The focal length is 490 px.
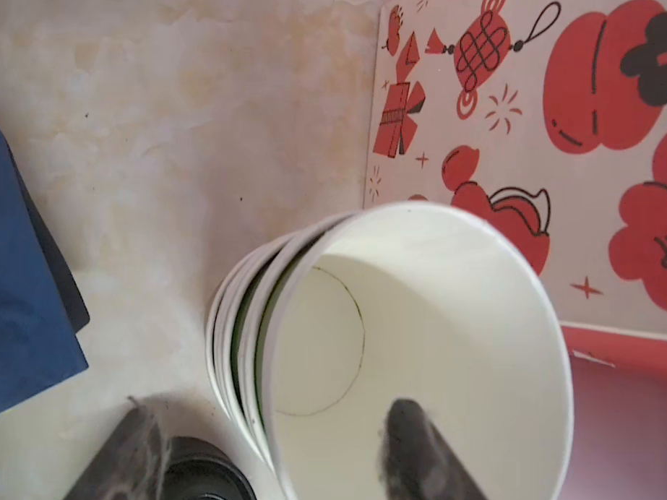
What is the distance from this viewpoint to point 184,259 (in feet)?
0.989

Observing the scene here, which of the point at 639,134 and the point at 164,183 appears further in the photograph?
the point at 164,183

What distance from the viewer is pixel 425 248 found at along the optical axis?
170 millimetres

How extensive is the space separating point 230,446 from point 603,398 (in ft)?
0.670

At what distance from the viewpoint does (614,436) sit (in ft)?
0.901

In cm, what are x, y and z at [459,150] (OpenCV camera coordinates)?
(6.3, -5.0, 25.6)

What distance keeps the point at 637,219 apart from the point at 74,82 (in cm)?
29.3

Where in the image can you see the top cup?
(432, 316)

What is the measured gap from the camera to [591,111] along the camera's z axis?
0.195m

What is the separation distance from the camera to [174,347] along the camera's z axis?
298mm

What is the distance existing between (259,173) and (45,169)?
0.439ft

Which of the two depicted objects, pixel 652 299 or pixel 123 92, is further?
pixel 123 92

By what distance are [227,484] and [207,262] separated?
0.373 ft

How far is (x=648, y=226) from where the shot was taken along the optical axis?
0.577ft

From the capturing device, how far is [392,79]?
0.330 m

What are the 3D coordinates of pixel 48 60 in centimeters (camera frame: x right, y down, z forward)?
(-17.8, -10.9, 26.8)

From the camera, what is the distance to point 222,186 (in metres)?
0.313

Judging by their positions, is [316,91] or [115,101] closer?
[115,101]
